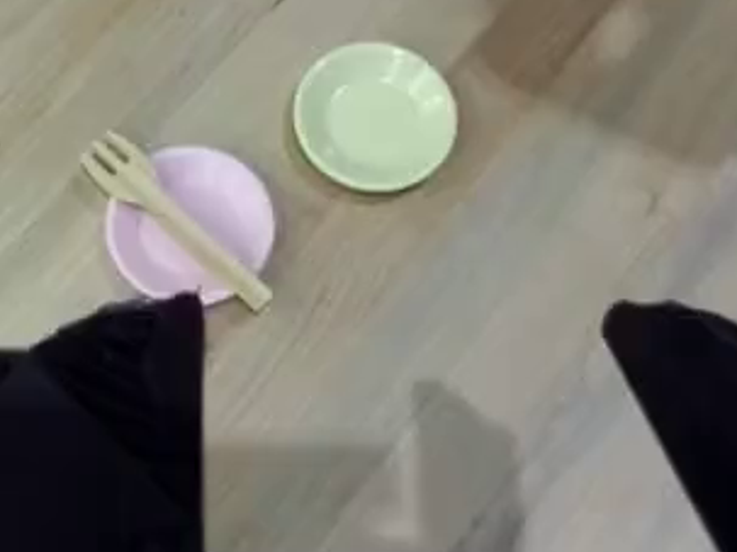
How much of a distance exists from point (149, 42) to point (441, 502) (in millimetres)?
263

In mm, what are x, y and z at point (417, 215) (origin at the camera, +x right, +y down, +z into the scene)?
(22, -30, 439)

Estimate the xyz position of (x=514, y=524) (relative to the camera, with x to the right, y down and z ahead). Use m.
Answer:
(0.062, 0.108, 0.408)

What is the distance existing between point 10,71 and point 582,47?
293 millimetres

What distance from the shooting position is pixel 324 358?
411 mm

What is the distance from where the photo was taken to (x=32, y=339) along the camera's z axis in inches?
15.23

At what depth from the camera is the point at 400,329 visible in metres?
0.422

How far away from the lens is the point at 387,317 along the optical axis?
423 mm

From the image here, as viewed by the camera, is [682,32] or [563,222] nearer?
[563,222]

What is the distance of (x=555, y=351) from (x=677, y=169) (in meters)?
0.116

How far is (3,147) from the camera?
0.409 metres

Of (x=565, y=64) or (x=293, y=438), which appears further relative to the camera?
(x=565, y=64)

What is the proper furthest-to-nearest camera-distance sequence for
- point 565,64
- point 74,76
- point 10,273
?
point 565,64 → point 74,76 → point 10,273

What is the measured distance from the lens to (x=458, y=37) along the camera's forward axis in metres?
0.471

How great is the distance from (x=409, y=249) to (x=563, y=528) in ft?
0.462

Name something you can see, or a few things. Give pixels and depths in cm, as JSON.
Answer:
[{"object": "pink plate", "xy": [195, 212], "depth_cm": 41.5}]

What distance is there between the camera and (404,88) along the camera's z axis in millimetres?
451

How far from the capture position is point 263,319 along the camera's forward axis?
0.411m
